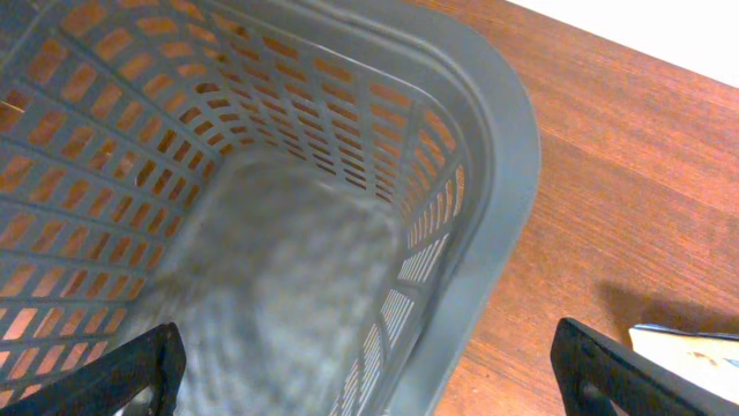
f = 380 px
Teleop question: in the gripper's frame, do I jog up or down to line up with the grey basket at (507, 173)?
Up.

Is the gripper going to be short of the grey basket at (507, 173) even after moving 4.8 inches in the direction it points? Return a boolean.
False

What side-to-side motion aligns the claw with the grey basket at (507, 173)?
Right 2.1 inches.

